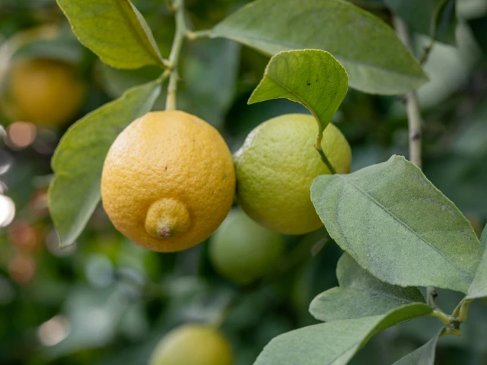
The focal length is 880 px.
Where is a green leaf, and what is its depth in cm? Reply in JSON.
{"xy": [329, 35], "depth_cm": 42.0}
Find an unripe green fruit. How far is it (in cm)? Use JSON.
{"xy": [244, 249], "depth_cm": 56.8}
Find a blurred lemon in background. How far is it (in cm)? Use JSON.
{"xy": [36, 79], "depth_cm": 65.5}
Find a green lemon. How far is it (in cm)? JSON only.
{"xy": [285, 171], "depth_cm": 38.8}
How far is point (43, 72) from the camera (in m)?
0.656
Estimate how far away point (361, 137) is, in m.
0.600
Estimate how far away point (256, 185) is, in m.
0.394
